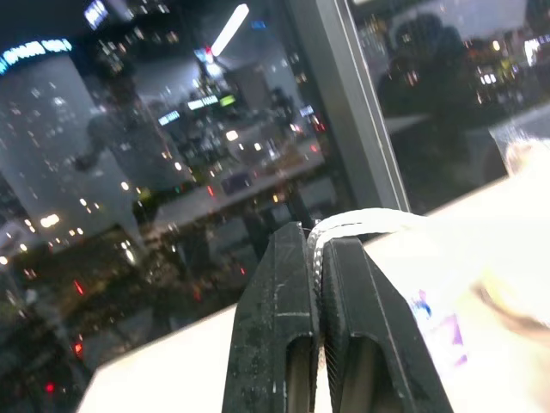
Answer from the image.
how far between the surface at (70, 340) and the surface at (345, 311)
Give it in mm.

The straight-line distance between the surface at (70, 340) and the surface at (345, 311) is 1025 millimeters.

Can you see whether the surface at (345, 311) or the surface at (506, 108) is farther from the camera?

Of the surface at (345, 311) and the surface at (506, 108), the one farther from the camera is the surface at (506, 108).

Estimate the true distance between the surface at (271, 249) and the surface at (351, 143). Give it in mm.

Straight-line distance, the surface at (271, 249) to the surface at (351, 143): 871 millimeters.

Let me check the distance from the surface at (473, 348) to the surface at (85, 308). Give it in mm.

The segment joining the surface at (473, 348) and the surface at (85, 308) has a length of 885 millimeters.

